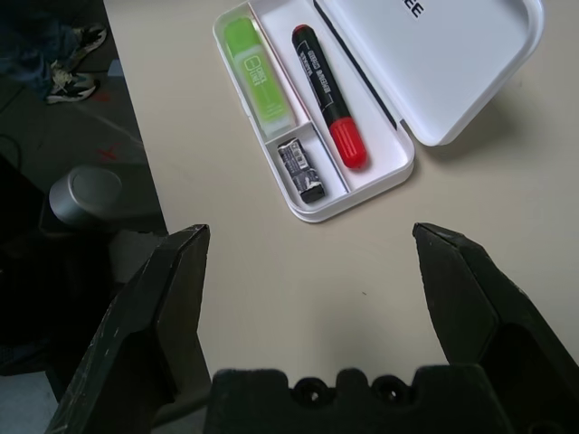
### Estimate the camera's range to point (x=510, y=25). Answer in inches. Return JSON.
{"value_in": 6.0}

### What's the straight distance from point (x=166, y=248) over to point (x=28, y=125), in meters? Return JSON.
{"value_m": 1.622}

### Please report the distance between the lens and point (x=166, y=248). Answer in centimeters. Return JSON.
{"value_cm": 9.8}

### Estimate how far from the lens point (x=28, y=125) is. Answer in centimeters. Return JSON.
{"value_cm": 136.0}

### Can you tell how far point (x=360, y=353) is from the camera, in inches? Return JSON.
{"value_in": 7.7}

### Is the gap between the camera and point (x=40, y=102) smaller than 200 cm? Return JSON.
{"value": true}

